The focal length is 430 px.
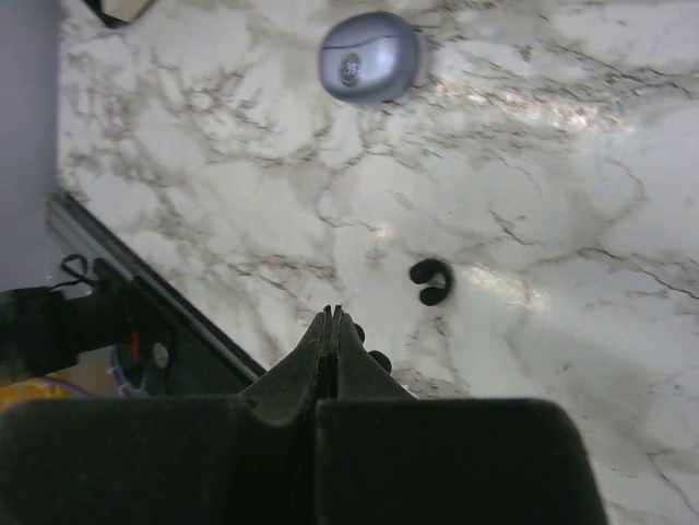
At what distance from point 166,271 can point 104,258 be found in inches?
5.70

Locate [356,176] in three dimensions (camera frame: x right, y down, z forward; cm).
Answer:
(0.3, -5.8, 28.1)

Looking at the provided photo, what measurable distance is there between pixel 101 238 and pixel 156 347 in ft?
0.583

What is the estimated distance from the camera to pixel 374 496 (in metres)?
0.029

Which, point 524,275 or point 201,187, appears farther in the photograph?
point 201,187

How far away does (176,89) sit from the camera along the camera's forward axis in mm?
400

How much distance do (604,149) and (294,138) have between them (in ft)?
0.660

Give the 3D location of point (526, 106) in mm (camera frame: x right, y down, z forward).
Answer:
(86, -78, 210)

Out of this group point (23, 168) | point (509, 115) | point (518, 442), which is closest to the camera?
point (518, 442)

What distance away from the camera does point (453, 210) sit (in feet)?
0.794

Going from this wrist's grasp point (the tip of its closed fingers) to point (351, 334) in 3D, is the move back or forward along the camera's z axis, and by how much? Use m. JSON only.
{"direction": "back", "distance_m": 0.029}

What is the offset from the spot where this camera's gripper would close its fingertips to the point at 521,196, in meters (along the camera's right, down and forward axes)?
(0.092, -0.054, 0.069)

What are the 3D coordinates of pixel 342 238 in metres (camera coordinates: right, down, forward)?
(-0.007, -0.018, 0.296)

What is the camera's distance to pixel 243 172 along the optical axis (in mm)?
355

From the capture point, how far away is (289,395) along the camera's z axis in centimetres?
7.9

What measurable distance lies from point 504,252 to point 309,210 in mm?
144

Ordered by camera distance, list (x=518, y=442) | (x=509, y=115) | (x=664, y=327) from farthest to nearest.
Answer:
(x=509, y=115)
(x=664, y=327)
(x=518, y=442)

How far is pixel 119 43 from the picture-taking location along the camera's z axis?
45.8cm

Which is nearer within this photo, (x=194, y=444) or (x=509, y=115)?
(x=194, y=444)

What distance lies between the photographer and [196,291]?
42.4cm

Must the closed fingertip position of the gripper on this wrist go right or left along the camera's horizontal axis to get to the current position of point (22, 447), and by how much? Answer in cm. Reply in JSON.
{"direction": "left", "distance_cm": 1.9}

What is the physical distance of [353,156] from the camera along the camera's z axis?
0.281m

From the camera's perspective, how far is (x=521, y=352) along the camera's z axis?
228 millimetres

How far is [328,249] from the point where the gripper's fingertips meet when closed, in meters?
0.159

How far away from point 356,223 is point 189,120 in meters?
0.214

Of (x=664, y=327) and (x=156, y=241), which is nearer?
(x=664, y=327)

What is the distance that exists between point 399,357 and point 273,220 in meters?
0.145
